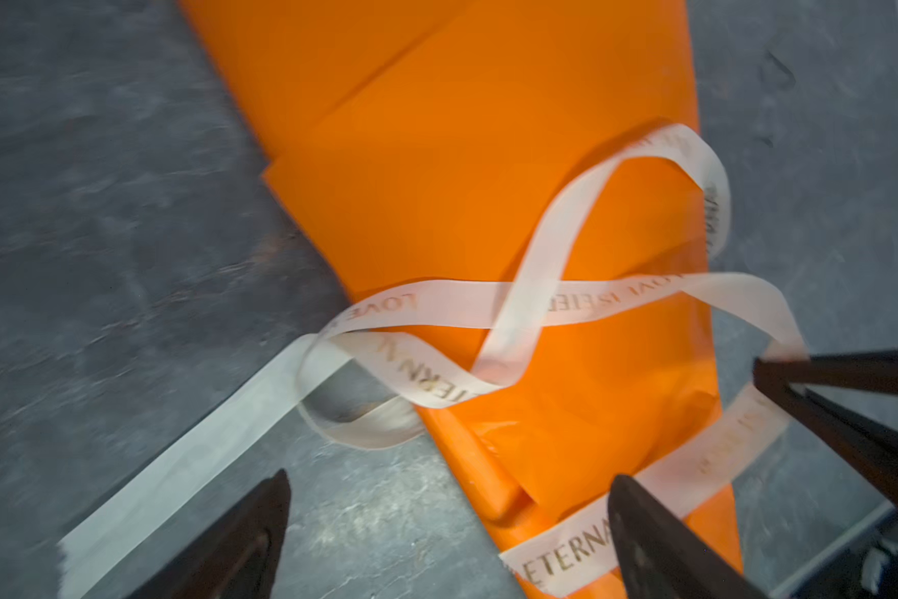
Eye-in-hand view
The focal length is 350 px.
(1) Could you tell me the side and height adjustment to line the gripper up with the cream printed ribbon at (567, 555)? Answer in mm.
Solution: Right 67 millimetres, down 99 millimetres.
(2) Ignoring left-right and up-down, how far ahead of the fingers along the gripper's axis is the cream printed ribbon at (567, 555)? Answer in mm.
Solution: About 41 millimetres.
